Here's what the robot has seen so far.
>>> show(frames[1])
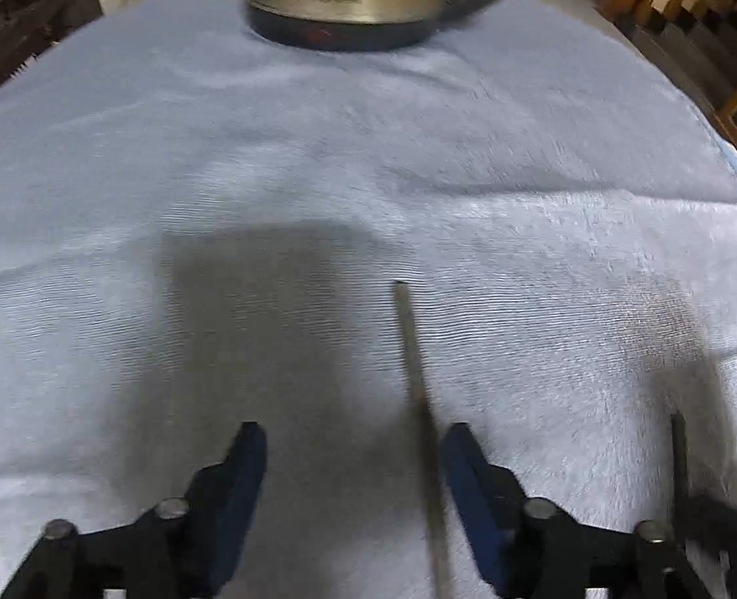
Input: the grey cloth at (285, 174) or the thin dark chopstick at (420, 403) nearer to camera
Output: The thin dark chopstick.
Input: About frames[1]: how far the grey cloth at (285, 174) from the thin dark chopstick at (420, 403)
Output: 12.0 cm.
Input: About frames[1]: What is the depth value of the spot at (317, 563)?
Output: 11.5 cm.
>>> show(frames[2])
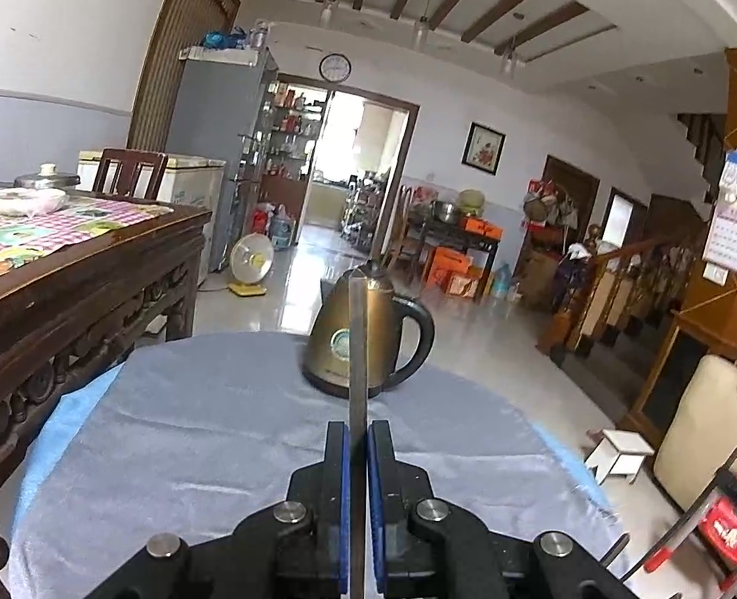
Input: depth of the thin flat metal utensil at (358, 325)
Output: 11.6 cm.
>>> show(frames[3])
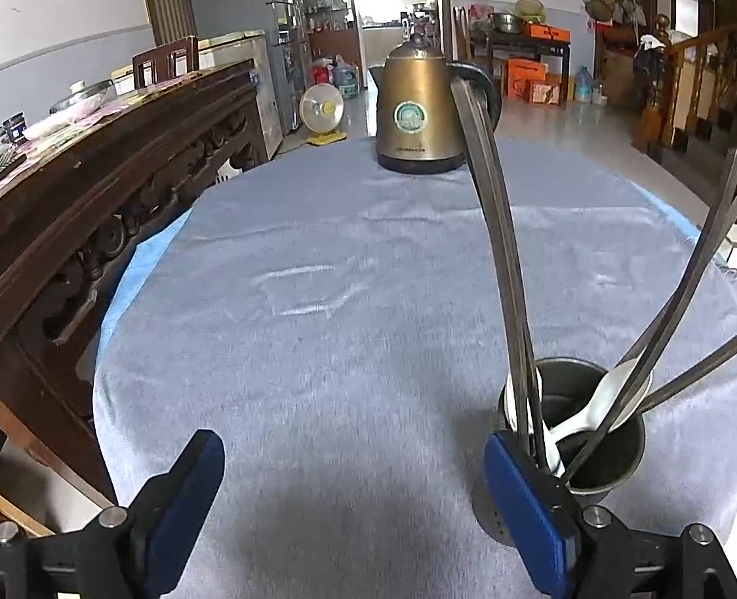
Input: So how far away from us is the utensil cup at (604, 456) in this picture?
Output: 17.3 cm.
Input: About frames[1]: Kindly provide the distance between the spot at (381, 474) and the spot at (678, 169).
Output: 30.9 cm.
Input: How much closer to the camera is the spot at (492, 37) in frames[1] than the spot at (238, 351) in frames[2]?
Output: 44.8 cm.
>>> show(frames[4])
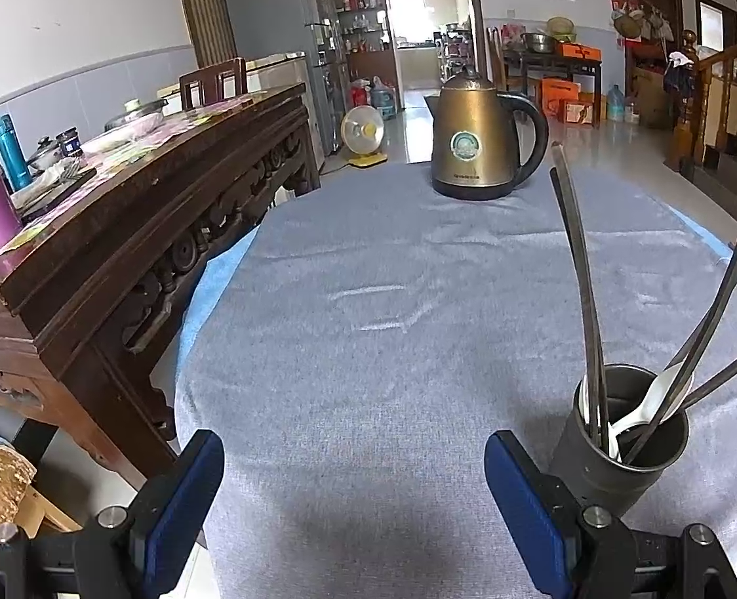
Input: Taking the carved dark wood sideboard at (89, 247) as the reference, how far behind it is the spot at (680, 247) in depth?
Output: 15.7 cm.
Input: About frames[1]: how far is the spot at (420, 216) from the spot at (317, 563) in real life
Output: 14.7 cm.
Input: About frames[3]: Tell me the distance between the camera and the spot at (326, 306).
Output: 39.4 cm.
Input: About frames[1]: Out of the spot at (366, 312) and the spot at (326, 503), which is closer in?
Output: The spot at (326, 503).
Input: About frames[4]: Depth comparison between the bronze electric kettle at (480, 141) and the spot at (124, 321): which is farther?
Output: The bronze electric kettle at (480, 141).
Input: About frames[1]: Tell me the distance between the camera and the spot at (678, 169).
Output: 23.4 cm.
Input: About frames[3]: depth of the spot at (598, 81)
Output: 372.3 cm.
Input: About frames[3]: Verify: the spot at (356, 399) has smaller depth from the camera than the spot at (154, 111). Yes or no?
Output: Yes.
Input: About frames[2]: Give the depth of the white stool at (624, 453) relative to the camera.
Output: 151.0 cm.
